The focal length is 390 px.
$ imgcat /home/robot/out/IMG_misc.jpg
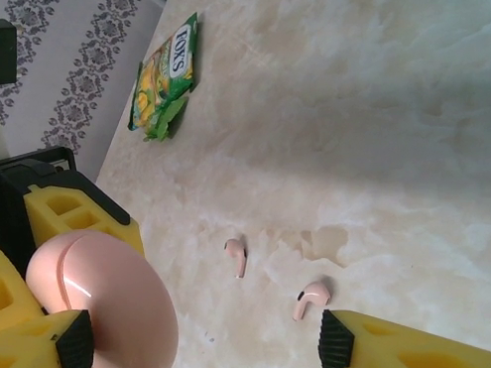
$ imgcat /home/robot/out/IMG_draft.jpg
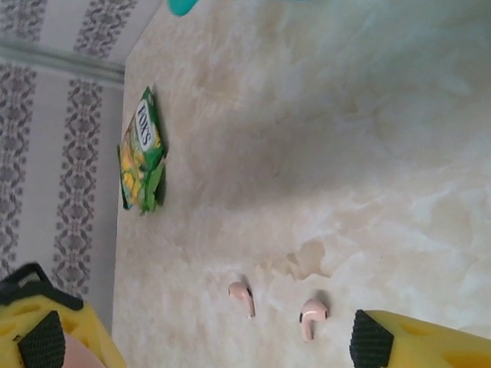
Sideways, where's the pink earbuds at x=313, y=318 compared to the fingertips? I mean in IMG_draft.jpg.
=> 3 inches right
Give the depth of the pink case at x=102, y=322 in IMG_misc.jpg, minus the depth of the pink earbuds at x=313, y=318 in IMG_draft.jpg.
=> -7 inches
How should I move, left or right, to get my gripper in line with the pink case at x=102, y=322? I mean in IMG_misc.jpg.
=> left
